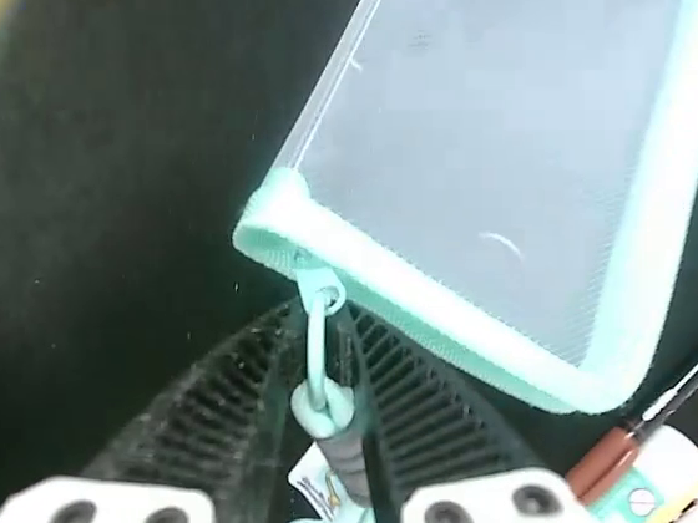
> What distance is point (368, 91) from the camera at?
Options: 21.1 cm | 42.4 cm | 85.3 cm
21.1 cm
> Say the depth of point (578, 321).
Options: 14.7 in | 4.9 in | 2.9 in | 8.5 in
8.5 in
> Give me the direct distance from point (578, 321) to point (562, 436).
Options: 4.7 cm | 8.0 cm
4.7 cm
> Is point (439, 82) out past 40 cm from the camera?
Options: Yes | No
No
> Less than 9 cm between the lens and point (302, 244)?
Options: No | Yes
No
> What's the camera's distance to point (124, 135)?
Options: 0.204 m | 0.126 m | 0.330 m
0.204 m
